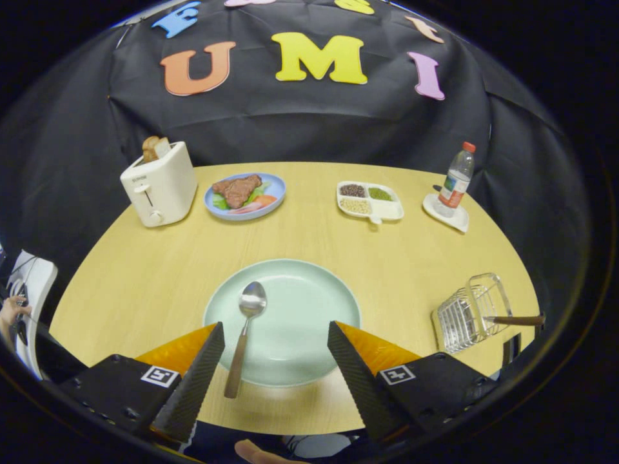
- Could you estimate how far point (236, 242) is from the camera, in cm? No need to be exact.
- approximately 38 cm
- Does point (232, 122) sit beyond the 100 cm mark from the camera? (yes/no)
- no
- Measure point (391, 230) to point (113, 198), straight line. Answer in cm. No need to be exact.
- approximately 103 cm
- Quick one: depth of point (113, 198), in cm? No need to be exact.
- approximately 57 cm
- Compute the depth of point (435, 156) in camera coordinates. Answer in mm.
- approximately 801 mm
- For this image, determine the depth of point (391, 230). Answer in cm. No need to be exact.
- approximately 43 cm
